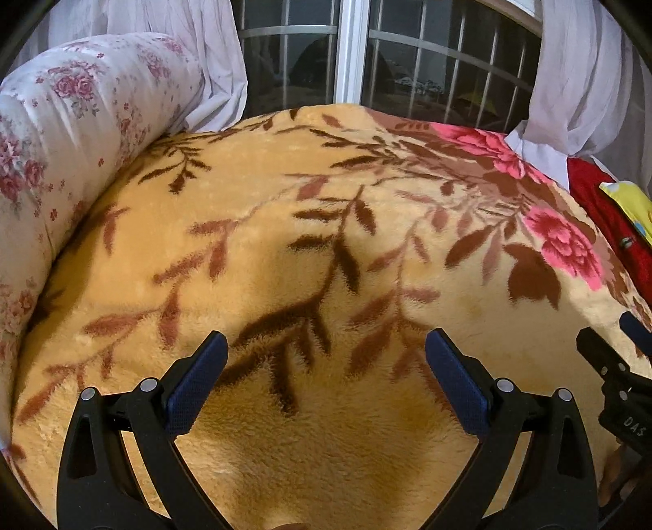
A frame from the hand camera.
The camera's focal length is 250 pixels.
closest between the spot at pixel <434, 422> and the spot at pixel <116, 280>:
the spot at pixel <434, 422>
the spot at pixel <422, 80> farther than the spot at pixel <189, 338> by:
34.6 cm
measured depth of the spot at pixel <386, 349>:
14.8 cm
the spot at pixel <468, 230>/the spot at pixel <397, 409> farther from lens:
the spot at pixel <468, 230>
